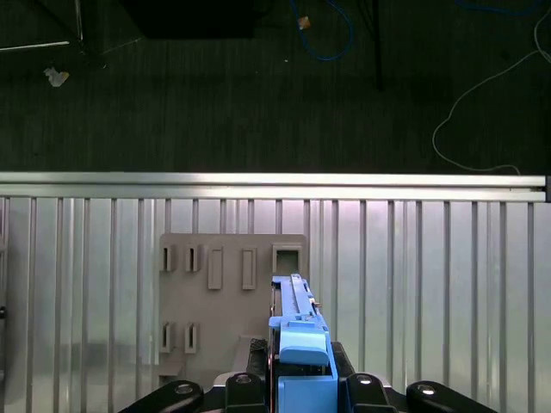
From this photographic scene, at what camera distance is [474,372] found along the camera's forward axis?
480 millimetres

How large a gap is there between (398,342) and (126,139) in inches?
48.18

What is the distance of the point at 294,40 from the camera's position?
1324mm

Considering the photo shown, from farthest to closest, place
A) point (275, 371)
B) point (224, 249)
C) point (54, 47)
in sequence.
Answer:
1. point (54, 47)
2. point (224, 249)
3. point (275, 371)

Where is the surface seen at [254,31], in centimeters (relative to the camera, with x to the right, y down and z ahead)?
(-8.4, -70.4, 132.6)

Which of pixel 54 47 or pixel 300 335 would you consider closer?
pixel 300 335

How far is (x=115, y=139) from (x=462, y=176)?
1249 mm

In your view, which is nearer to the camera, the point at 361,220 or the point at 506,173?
the point at 361,220

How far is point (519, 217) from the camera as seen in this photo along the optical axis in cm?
48.3

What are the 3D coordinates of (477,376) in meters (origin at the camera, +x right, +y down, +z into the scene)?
(0.287, 0.236, 0.480)

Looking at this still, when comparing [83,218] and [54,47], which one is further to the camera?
[54,47]

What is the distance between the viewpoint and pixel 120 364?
1.592 ft

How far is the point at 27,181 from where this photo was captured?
491 mm

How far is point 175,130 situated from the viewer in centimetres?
132.3

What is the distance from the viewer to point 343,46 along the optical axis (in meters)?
1.32

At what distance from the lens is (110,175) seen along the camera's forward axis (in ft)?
1.61

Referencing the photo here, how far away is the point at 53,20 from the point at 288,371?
4.591 ft

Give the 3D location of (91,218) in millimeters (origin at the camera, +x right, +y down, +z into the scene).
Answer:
(-266, 12, 489)

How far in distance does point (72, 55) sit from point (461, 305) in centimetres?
155.7

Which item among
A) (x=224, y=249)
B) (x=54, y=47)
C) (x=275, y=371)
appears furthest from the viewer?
(x=54, y=47)

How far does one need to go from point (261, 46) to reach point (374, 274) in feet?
3.72

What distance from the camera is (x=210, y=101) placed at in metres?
1.32

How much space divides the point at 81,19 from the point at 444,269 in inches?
57.71
